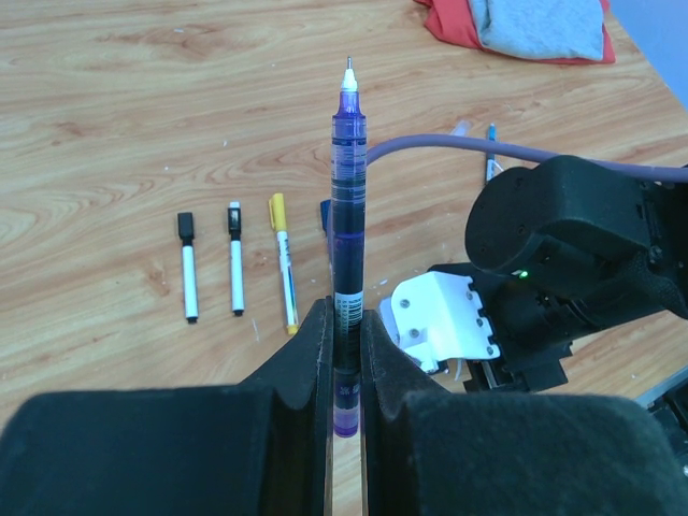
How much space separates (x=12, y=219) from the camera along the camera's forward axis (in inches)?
14.32

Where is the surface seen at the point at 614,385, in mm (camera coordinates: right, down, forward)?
(277, 130, 436)

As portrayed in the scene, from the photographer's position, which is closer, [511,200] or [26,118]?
[511,200]

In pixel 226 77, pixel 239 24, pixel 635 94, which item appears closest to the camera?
pixel 226 77

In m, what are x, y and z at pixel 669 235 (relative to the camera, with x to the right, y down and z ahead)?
(0.156, -0.013, 0.203)

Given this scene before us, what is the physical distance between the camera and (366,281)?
41.7cm

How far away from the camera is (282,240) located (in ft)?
1.324

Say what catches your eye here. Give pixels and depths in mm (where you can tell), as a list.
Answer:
- blue pen [490, 156]
- purple pen [346, 214]: 118 mm

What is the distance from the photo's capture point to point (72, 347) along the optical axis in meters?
0.338

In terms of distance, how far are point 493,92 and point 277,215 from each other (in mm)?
349

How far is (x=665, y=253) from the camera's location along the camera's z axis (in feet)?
0.648

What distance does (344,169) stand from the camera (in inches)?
4.48

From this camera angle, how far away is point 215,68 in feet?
1.545

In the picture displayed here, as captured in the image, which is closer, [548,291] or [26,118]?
[548,291]

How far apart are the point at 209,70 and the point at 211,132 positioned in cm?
8.5

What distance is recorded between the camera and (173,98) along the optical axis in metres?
0.445

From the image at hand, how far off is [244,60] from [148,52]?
10.3cm

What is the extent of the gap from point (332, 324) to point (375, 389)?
46 mm
